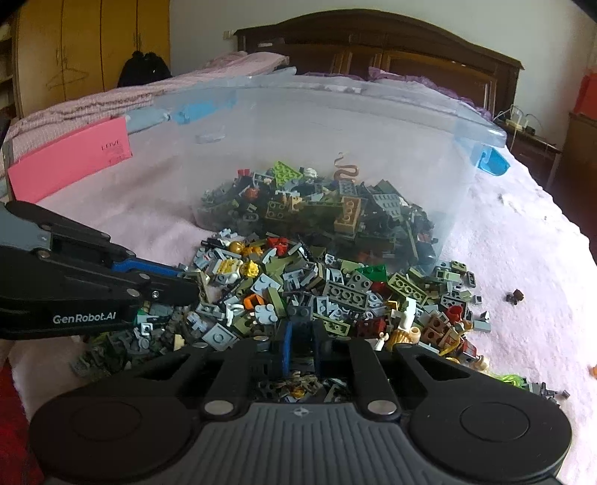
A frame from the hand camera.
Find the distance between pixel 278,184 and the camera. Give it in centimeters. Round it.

21 cm

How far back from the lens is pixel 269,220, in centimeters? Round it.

24 cm

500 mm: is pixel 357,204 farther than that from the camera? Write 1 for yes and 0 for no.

0

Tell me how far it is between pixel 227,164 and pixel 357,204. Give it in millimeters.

110 mm

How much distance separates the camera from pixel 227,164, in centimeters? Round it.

21 cm

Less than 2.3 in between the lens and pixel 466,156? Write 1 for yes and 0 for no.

0

